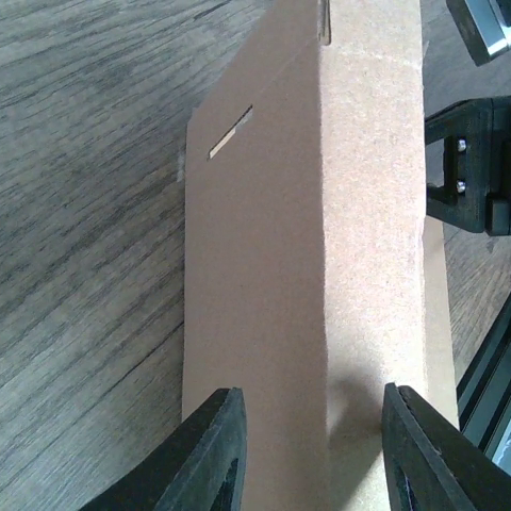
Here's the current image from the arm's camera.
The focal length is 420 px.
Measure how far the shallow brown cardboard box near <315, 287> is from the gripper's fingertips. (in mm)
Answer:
28
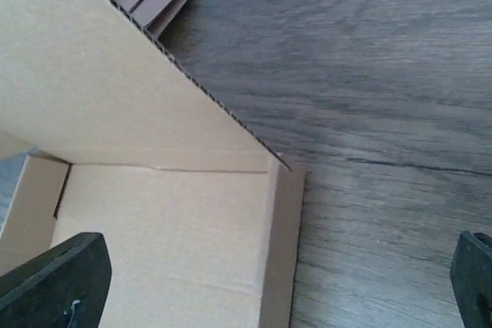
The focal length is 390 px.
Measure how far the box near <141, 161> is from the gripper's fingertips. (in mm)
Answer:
176
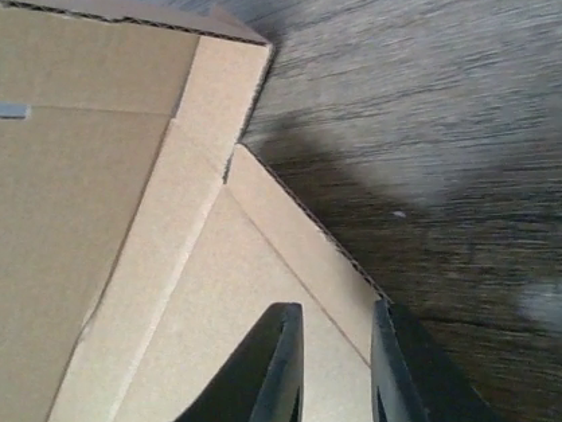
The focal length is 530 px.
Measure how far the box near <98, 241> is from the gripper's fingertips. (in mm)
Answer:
104
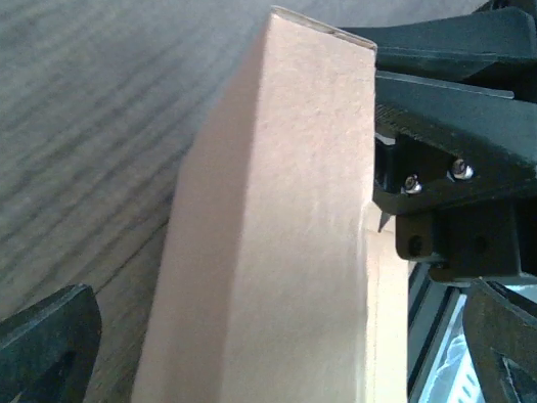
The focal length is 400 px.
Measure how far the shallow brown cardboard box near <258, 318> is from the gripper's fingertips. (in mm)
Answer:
24
